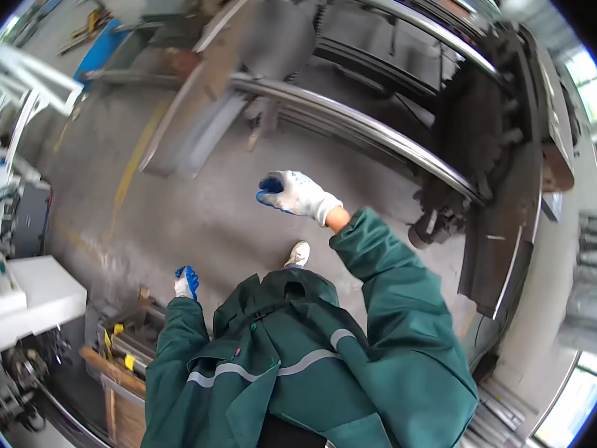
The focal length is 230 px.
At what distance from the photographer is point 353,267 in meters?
0.406

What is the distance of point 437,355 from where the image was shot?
0.180 m

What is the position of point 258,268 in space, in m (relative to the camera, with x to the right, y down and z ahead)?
(-0.237, 0.265, 1.346)

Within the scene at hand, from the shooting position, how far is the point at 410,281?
1.048 feet

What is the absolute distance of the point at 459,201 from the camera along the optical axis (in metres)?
0.729

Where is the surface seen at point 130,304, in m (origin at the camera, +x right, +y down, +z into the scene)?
(-1.157, 0.545, 1.196)

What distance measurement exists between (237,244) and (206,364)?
41.74 inches

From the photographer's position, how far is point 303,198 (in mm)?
387

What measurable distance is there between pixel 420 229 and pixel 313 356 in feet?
3.543

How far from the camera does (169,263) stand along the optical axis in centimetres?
128.4

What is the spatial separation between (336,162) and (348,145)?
0.126 metres

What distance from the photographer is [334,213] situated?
38.5cm

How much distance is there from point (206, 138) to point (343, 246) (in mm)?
442

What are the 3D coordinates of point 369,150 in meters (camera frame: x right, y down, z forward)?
(0.405, -0.414, 1.208)

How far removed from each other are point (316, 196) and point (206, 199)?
1.089 metres

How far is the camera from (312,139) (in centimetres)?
128.7

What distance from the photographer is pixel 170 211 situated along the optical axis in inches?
49.90

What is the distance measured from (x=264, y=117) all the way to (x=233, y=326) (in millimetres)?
717
